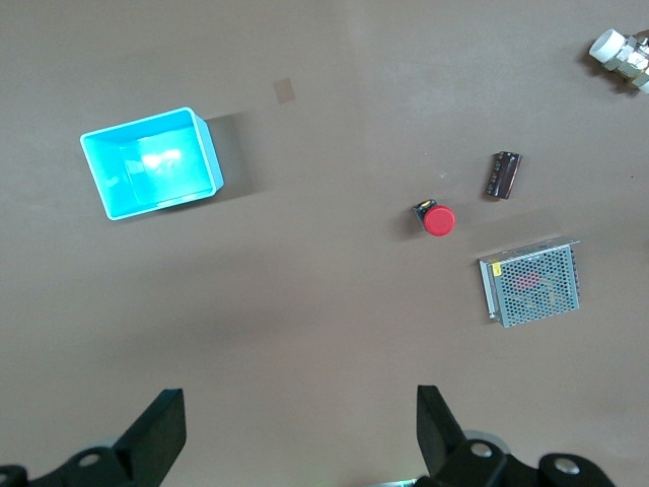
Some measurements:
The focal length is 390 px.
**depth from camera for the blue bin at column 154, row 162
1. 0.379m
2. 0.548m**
2

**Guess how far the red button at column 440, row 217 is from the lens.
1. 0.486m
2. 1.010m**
1

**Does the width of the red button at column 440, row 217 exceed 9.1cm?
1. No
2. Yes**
1

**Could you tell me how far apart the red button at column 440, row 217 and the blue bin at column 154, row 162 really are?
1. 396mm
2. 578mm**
1

